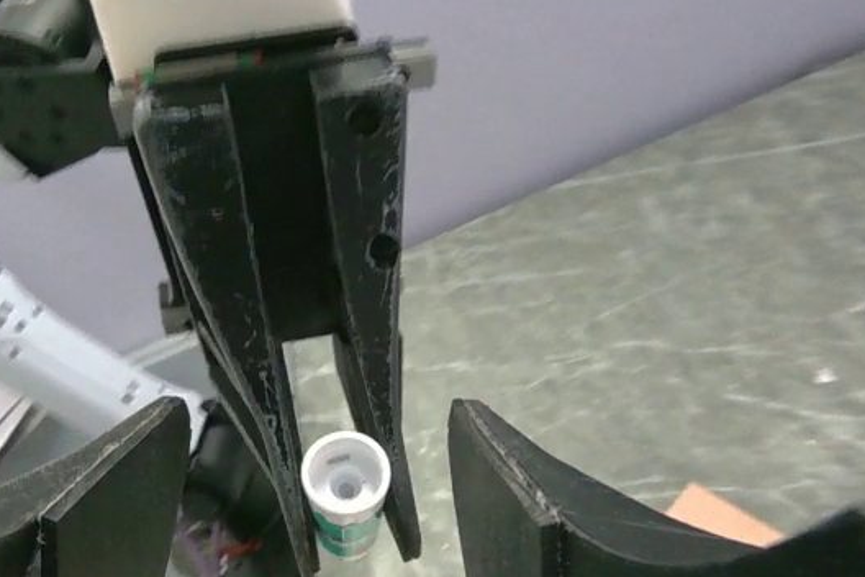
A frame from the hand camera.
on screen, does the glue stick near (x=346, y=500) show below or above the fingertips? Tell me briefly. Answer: In the photo, the glue stick near (x=346, y=500) is below the fingertips.
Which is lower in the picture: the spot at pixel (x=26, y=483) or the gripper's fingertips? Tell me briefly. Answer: The spot at pixel (x=26, y=483) is lower in the picture.
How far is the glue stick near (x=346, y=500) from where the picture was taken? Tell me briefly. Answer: Its depth is about 16 cm.
